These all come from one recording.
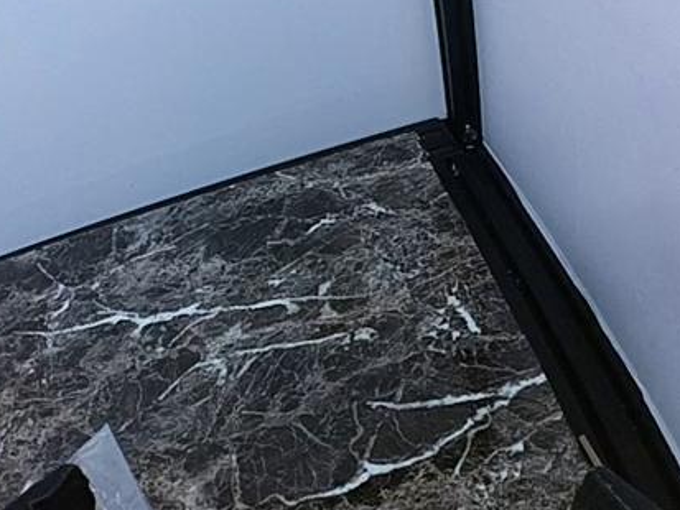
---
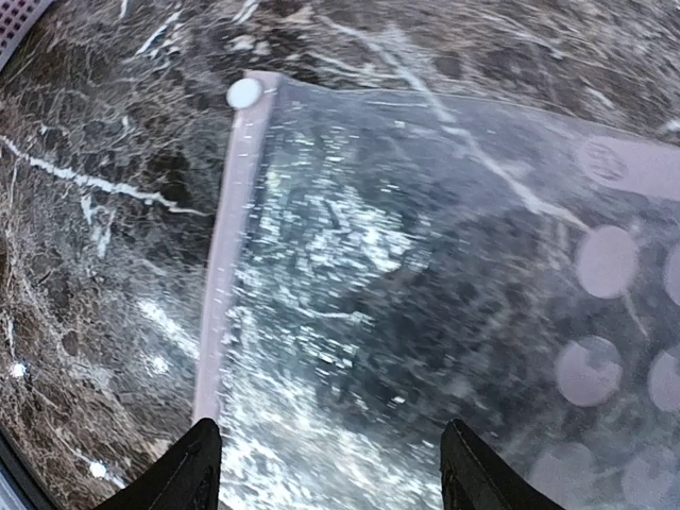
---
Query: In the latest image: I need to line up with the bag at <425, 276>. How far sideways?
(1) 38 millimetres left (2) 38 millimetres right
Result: 2
